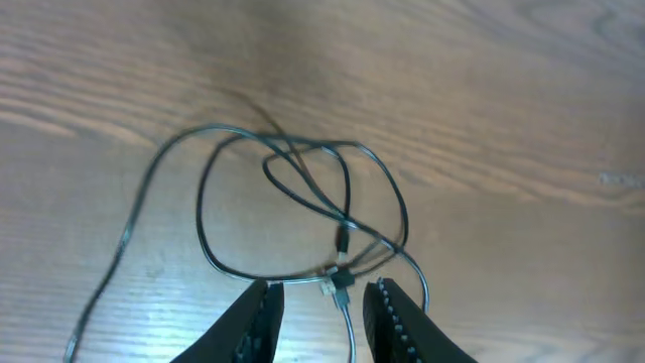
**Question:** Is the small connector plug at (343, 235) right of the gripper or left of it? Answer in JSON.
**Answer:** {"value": "right"}

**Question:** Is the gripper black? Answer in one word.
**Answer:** Yes

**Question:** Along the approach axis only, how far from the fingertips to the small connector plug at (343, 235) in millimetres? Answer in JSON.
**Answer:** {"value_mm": 205}

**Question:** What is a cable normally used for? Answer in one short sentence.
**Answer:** It is used to carry electrical power or signals between devices.

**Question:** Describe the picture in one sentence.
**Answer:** A black two-fingered gripper is positioned over a loosely coiled dark cable with small connectors on a brown wood-grain surface.

